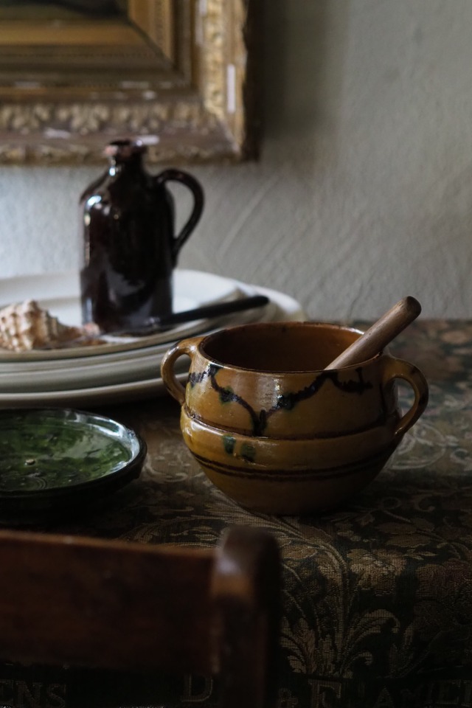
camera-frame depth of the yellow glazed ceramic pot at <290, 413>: 94.3 cm
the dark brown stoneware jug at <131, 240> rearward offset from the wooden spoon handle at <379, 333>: 34.6 cm
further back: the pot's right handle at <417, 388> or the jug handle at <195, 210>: the jug handle
